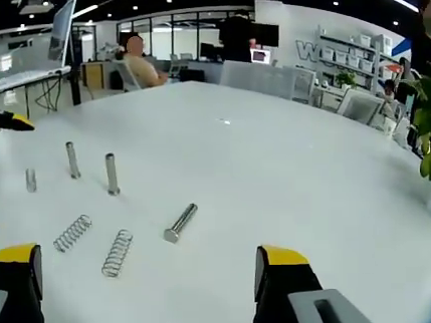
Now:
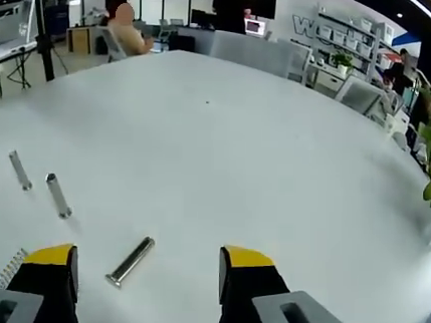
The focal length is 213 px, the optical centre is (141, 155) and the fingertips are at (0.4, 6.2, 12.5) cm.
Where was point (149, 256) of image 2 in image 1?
[194, 218]
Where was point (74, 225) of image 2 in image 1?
[123, 199]
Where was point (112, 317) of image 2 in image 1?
[166, 263]
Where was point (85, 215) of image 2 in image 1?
[132, 192]
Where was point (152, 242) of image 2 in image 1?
[195, 207]
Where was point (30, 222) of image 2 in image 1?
[83, 198]
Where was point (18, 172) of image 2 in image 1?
[71, 160]
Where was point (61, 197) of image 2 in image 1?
[114, 176]
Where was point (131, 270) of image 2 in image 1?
[180, 227]
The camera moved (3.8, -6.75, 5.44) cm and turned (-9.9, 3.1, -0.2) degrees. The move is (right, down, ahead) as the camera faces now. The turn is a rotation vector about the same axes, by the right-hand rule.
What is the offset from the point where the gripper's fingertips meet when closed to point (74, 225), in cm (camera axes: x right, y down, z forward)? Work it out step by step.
Same point in image 1: (123, 199)
Lens distortion: too large to triangulate
Estimated depth: about 21.7 cm
Right of the camera: about -7.4 cm
Down from the camera: about 7.7 cm
From the fingertips = (right, down, depth) - fingertips = (-7.4, 7.7, 21.7) - (0.4, 6.2, 12.5) = (-7.8, 1.5, 9.2) cm
Between the fingers? no
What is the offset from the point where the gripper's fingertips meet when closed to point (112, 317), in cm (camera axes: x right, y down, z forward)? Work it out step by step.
Same point in image 1: (166, 263)
Lens distortion: too large to triangulate
Estimated depth: about 13.9 cm
Right of the camera: about -2.5 cm
Down from the camera: about 13.7 cm
From the fingertips = (right, down, depth) - fingertips = (-2.5, 13.7, 13.9) - (0.4, 6.2, 12.5) = (-2.9, 7.5, 1.4) cm
Between the fingers? no
